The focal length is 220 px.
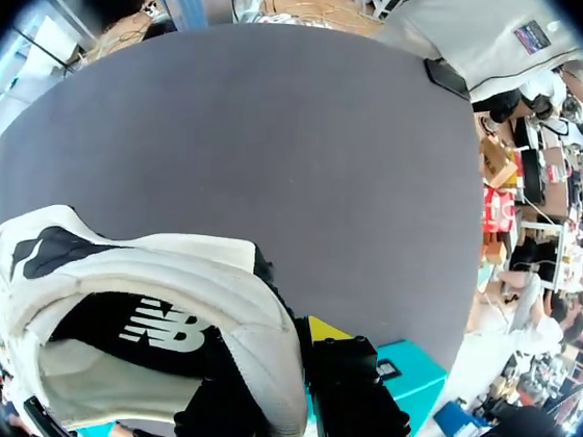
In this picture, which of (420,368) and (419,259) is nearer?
(420,368)

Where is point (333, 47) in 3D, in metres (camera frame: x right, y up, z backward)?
(0.080, 0.336, -0.328)

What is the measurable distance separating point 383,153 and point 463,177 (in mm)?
229

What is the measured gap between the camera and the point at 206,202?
31.0 cm

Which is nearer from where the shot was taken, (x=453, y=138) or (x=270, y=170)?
(x=270, y=170)

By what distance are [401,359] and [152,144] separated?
57.1cm

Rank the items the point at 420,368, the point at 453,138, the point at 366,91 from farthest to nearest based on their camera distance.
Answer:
1. the point at 453,138
2. the point at 366,91
3. the point at 420,368

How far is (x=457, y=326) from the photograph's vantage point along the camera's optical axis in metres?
0.39

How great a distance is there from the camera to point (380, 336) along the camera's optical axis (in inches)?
14.04

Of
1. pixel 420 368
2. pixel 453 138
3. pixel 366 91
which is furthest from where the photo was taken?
pixel 453 138

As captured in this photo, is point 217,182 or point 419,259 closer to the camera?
point 217,182

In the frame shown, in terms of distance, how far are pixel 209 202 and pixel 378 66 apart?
0.41m

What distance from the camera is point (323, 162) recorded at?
0.33 meters

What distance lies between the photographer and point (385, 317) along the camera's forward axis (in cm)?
35.6

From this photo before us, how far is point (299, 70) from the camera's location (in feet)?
1.05

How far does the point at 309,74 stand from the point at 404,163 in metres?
0.23

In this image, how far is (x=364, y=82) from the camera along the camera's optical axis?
0.34 m

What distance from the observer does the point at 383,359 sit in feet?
1.03

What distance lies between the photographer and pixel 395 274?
1.166 ft

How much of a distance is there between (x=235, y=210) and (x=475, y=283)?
1.901 feet

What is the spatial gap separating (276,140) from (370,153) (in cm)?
15.5

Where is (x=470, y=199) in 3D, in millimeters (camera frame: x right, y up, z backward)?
(408, 52, -382)

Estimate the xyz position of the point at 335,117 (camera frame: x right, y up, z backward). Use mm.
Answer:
(72, 169, -333)
